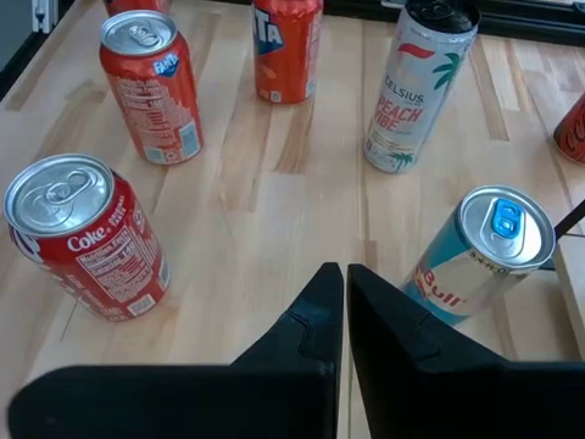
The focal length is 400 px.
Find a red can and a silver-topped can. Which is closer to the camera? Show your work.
Red can: at (144, 50), depth ~ 28.2 cm
Silver-topped can: at (494, 242), depth ~ 20.3 cm
Compare the depths: 20.3 < 28.2
Closer to the camera: silver-topped can
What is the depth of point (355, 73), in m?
0.477
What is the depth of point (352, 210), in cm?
36.6
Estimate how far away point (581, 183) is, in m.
0.412
